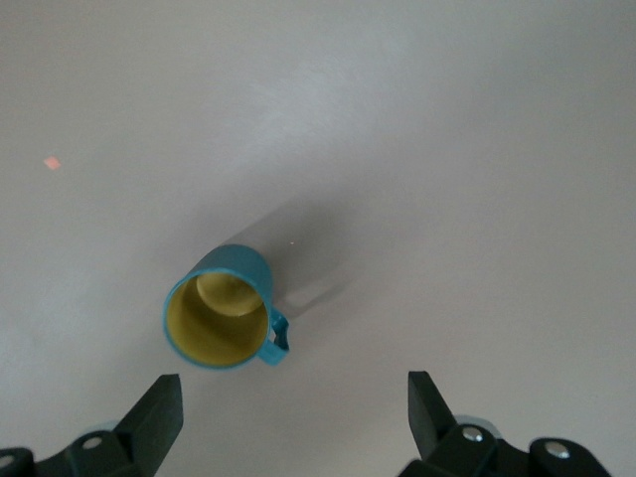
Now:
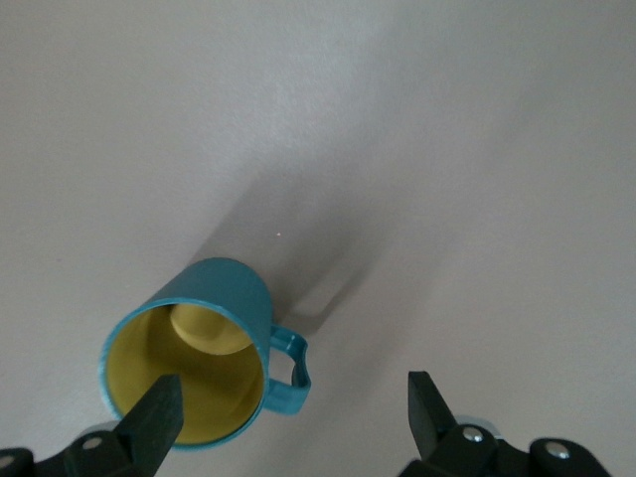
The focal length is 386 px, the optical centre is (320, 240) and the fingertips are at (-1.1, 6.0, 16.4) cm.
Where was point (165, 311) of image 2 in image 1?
[198, 282]
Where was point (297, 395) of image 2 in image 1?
[280, 353]
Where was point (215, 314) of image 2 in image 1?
[239, 281]
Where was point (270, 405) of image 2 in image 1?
[260, 355]
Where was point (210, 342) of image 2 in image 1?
[226, 306]
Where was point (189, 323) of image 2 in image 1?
[215, 290]
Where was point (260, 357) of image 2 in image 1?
[267, 314]
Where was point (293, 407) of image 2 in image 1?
[275, 361]
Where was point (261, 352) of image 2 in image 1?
[268, 311]
